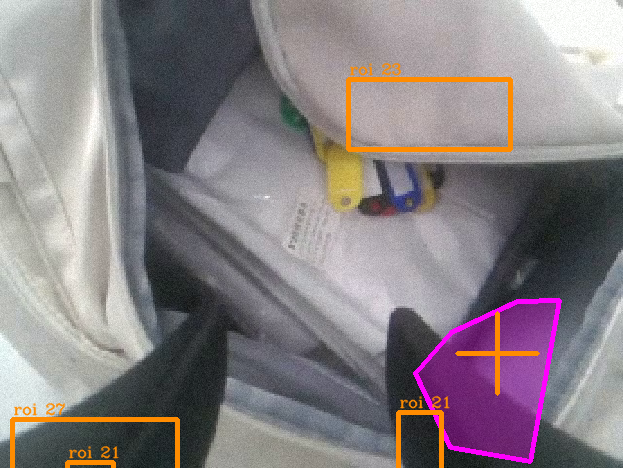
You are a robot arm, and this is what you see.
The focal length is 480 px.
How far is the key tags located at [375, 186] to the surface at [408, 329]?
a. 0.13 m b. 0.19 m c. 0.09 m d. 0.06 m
b
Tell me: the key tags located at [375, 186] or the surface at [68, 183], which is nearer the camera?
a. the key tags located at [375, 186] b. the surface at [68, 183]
b
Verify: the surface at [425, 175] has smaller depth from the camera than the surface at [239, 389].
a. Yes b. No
b
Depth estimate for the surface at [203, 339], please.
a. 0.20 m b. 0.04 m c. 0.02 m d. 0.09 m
d
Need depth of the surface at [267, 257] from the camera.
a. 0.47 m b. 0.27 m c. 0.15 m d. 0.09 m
b
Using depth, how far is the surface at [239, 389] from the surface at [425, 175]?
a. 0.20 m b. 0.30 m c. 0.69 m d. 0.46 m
a
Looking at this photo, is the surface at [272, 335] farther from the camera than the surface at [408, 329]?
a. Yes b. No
a
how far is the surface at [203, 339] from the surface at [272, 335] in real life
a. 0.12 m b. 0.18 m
b
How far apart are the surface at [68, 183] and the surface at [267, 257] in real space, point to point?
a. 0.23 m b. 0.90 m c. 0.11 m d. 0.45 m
c
